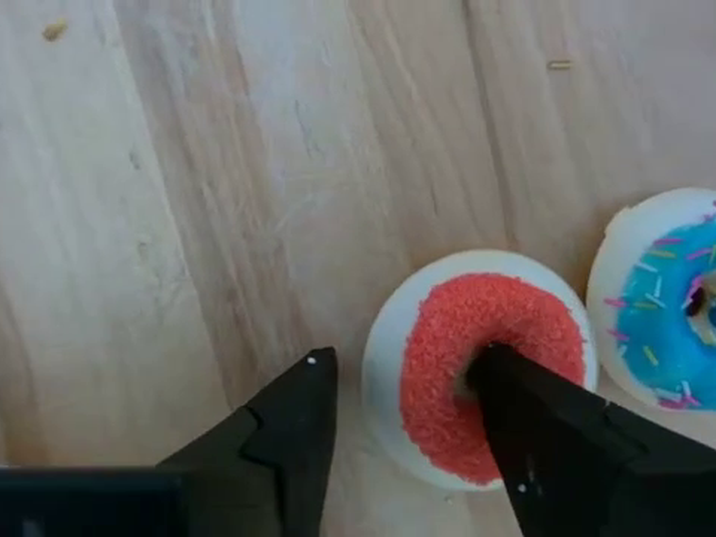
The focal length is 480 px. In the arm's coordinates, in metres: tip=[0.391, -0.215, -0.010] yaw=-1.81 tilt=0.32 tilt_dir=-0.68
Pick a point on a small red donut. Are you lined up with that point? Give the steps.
Small red donut: pixel (439, 331)
Where the gripper would land: (403, 357)
Offset right in the image ≈ 0.002 m
Offset up in the image ≈ 0.009 m
Image right, in the arm's axes = (cos(yaw), sin(yaw)) = (cos(-1.81), sin(-1.81)) = (-0.237, -0.972)
Image up, in the arm's axes = (-sin(yaw), cos(yaw)) = (0.972, -0.237)
Move = offset right × image right + offset up × image up = 0.002 × (-0.237, -0.972) + 0.009 × (0.972, -0.237) = (0.008, -0.004) m
Goal = tip + move = (0.391, -0.215) + (0.008, -0.004) = (0.399, -0.219) m
Length of the move = √(0.008² + (-0.004)²) = 0.009 m
Lined up (within 0.02 m)? 0.009 < 0.02, so yes
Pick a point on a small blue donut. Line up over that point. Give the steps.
Small blue donut: pixel (706, 316)
Where the gripper would land: (403, 357)
Offset right in the image ≈ 0.066 m
Offset up in the image ≈ 0.009 m
Image right, in the arm's axes = (cos(yaw), sin(yaw)) = (cos(-1.81), sin(-1.81)) = (-0.237, -0.972)
Image up, in the arm's axes = (-sin(yaw), cos(yaw)) = (0.972, -0.237)
Move = offset right × image right + offset up × image up = 0.066 × (-0.237, -0.972) + 0.009 × (0.972, -0.237) = (-0.007, -0.066) m
Goal = tip + move = (0.391, -0.215) + (-0.007, -0.066) = (0.384, -0.281) m
Length of the move = √((-0.007)² + (-0.066)²) = 0.066 m
Already lined up (within 0.02 m)? 0.066 ≥ 0.02, so no
